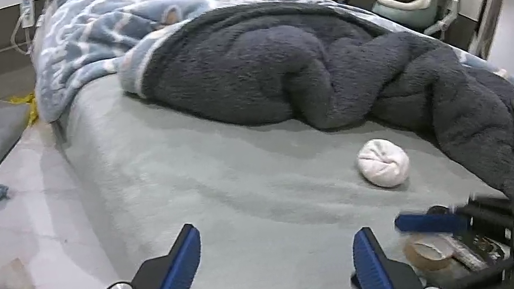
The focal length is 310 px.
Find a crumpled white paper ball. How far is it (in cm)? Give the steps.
Pixel: (383, 164)
Opposite edges: (359, 150), (408, 178)
Apparent size = sqrt((408 - 359)^2 + (178 - 150)^2) = 56 px
True size: about 7.4 cm
Distance = focal length * true size / apparent size = 310 * 7.4 / 56 = 41.0 cm
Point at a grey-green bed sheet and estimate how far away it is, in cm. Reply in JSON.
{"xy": [252, 181], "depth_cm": 36.4}
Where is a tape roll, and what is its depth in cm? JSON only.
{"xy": [429, 255], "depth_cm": 27.4}
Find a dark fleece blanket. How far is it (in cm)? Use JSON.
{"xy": [302, 70], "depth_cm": 43.5}
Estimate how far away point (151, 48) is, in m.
0.432
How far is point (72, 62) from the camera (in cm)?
57.0
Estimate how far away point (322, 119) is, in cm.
48.6
